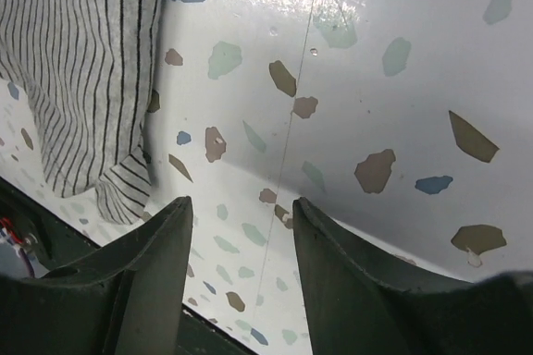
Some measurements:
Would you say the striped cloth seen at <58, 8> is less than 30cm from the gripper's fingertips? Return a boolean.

True

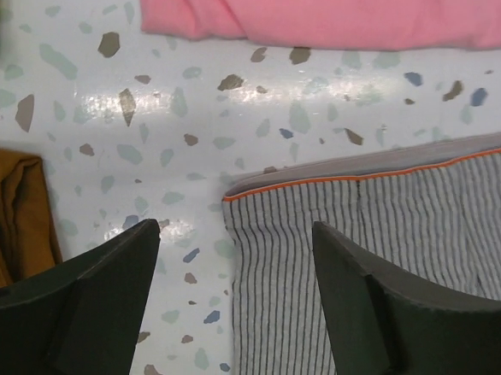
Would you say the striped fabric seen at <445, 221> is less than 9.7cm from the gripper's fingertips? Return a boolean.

False

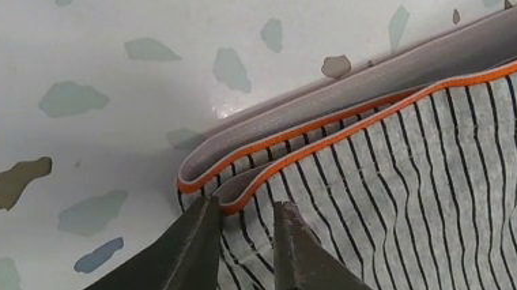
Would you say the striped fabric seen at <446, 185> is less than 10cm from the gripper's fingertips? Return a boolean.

True

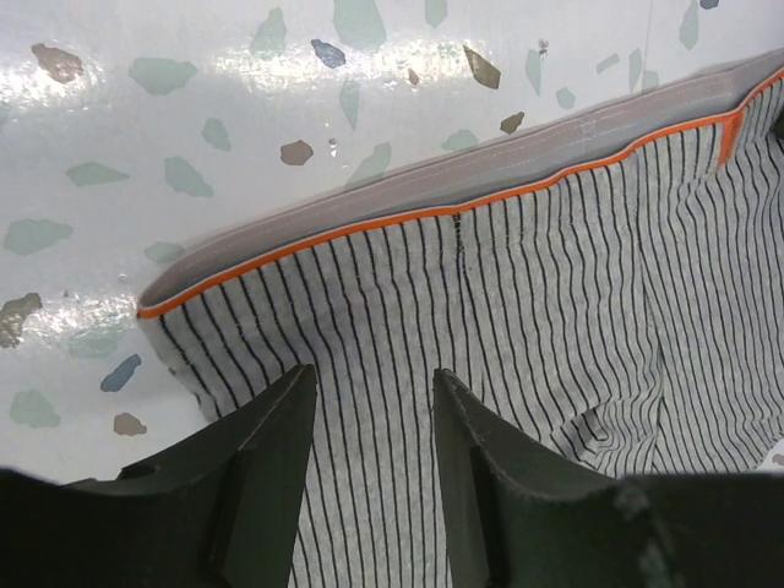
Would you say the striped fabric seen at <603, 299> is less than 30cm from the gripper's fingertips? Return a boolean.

True

